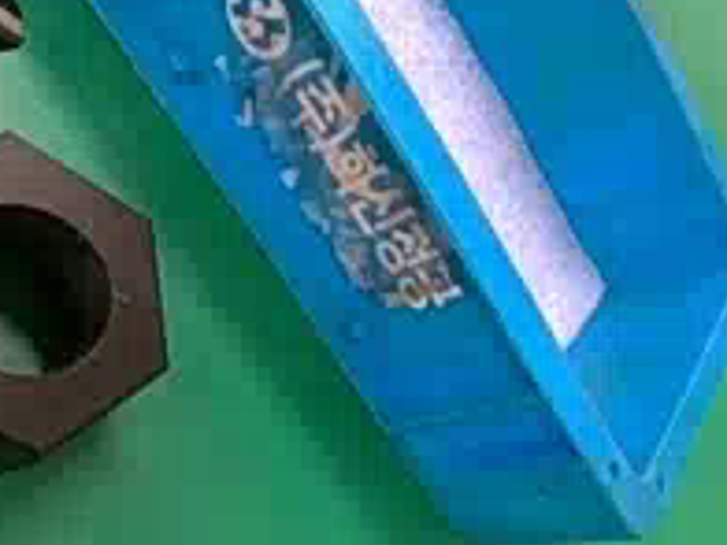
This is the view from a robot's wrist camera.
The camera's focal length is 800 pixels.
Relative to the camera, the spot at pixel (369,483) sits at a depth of 360 mm.
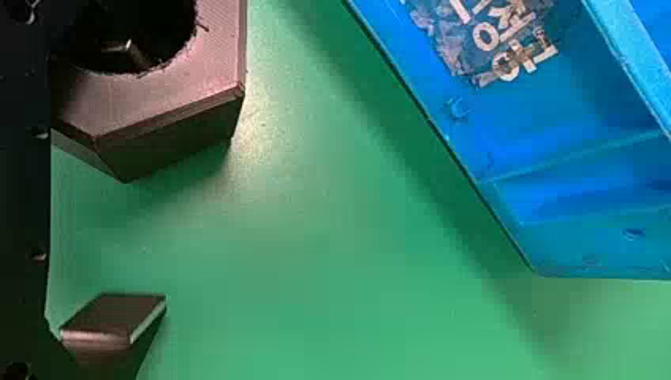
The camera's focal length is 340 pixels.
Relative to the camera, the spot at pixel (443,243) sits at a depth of 201 mm.
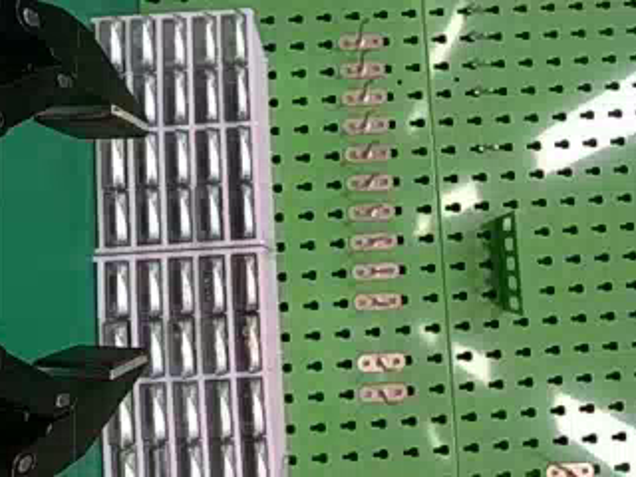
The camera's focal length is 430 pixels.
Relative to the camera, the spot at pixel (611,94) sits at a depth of 727 mm.
